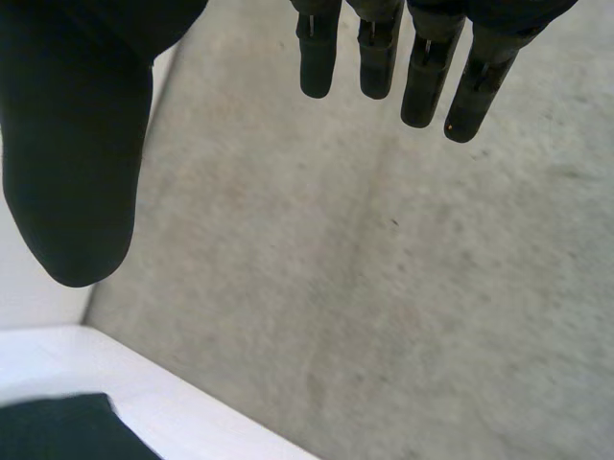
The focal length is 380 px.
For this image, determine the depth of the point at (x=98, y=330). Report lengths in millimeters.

890 millimeters

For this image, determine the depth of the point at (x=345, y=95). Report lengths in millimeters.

743 millimeters

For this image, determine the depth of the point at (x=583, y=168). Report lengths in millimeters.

563 millimeters

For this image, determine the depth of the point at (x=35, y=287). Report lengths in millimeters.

795 millimeters

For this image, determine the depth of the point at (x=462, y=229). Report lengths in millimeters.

617 millimeters

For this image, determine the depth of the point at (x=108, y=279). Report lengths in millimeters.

915 millimeters

